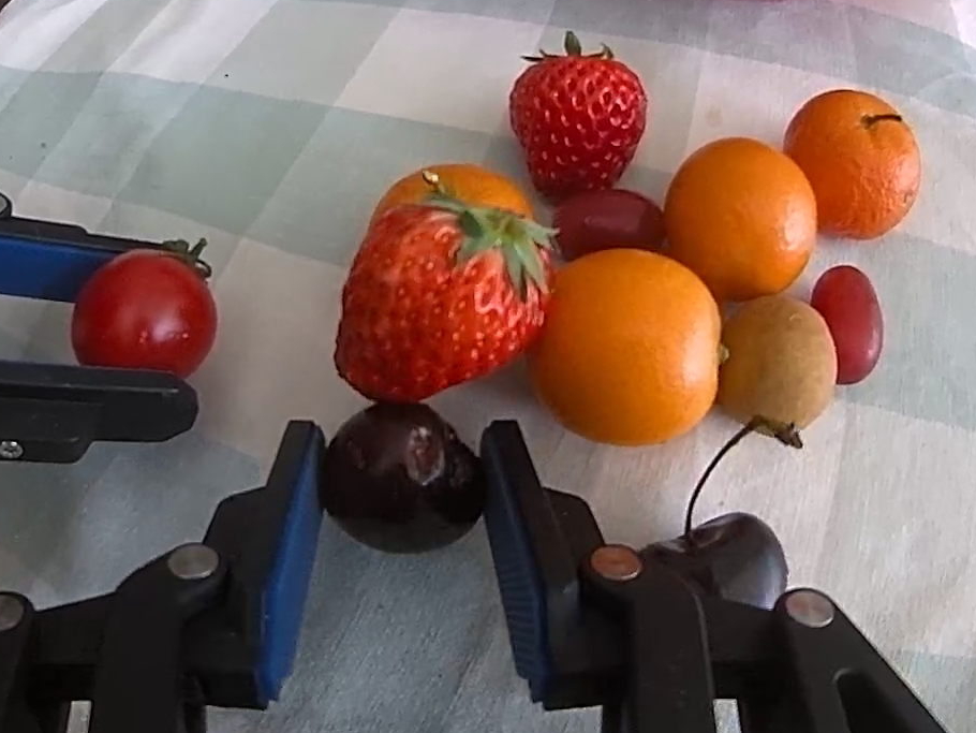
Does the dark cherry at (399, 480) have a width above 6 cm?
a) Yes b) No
b
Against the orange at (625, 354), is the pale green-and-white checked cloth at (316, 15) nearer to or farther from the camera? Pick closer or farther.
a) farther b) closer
a
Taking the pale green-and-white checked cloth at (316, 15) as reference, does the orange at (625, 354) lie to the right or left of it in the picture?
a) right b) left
a
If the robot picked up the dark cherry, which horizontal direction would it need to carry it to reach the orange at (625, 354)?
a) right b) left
a
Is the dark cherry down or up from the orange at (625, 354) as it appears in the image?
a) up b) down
b
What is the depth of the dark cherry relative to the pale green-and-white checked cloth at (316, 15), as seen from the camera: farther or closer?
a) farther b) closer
b
